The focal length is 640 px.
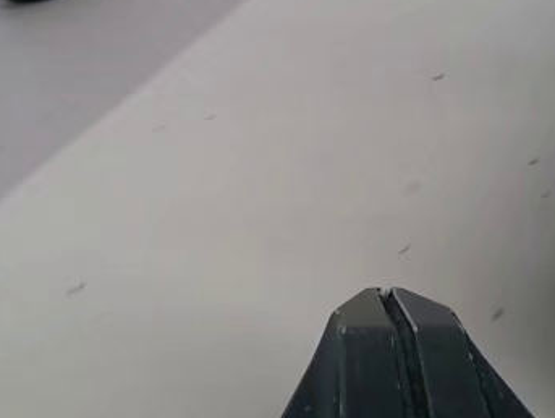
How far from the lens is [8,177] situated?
0.269m

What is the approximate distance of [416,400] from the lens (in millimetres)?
64

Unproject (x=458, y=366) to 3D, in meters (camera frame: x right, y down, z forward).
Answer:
(0.020, 0.017, 0.068)

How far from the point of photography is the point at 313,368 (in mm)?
72

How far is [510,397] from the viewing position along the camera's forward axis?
66mm

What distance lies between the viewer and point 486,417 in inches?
2.45

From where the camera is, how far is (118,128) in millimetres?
263

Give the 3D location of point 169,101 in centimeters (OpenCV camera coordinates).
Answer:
(-4.3, -4.3, 26.8)

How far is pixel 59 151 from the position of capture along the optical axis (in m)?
0.272

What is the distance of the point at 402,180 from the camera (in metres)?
0.176

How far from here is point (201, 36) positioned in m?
0.313
